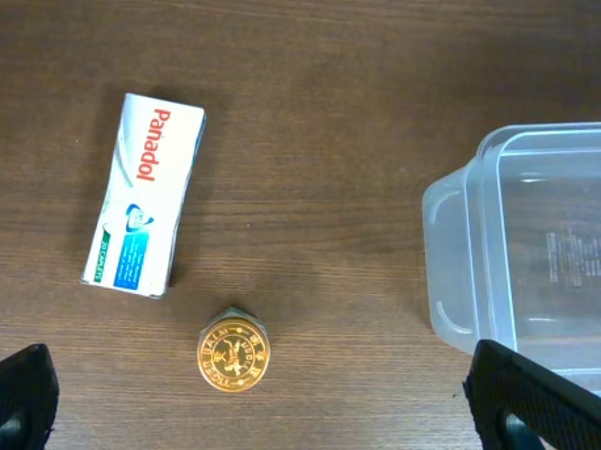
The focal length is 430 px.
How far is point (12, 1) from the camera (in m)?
0.30
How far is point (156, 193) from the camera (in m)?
0.26
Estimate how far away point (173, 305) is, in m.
0.28
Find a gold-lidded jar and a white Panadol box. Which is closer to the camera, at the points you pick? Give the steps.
Gold-lidded jar: at (234, 353), depth ≈ 23.0 cm
White Panadol box: at (147, 194), depth ≈ 25.9 cm
Comparison: 23.0 < 25.9
Answer: gold-lidded jar
